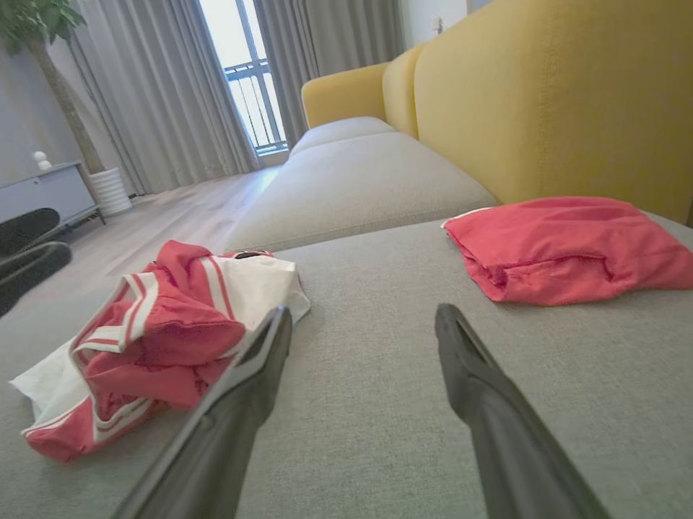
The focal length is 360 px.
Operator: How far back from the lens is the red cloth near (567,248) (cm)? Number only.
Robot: 27
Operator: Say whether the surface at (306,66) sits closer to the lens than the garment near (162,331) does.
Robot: nope
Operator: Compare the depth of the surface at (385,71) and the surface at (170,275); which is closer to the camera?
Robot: surface at (170,275)
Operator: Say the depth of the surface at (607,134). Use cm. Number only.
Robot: 54
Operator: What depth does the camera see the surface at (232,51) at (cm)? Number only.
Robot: 352
